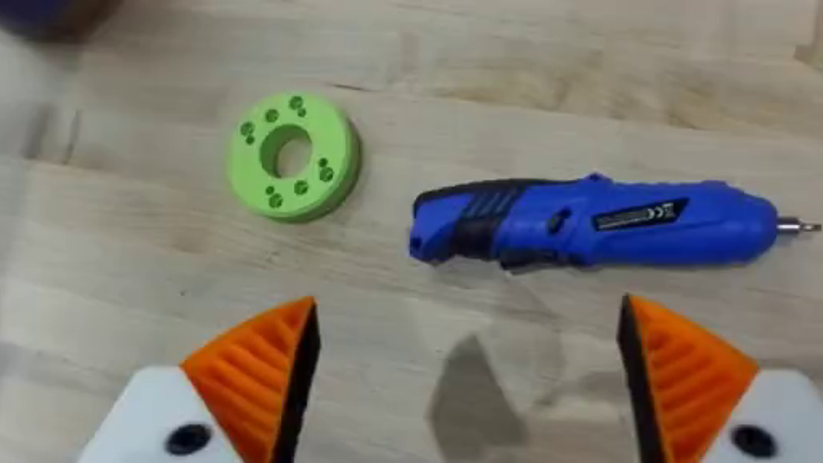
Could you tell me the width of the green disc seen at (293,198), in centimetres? 9.0 centimetres or so.
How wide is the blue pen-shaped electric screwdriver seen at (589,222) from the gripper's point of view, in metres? Close to 0.046 metres.
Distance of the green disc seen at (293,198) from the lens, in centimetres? Its depth is about 38.3 centimetres.
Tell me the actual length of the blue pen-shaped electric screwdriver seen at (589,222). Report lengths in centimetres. It's 21.6 centimetres long.
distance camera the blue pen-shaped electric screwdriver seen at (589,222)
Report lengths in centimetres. Somewhere near 32.1 centimetres.
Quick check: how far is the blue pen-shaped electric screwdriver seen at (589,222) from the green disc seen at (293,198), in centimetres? About 19.0 centimetres.
